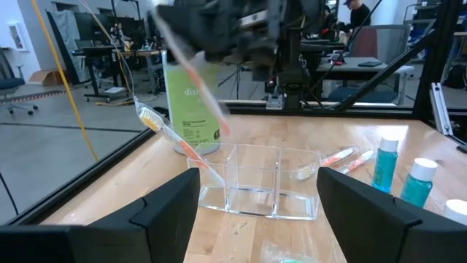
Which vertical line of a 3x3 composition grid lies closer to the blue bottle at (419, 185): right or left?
right
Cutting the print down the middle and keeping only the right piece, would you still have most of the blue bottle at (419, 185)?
yes
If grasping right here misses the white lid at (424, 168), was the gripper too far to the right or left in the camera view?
left
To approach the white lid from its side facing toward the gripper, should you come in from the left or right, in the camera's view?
left
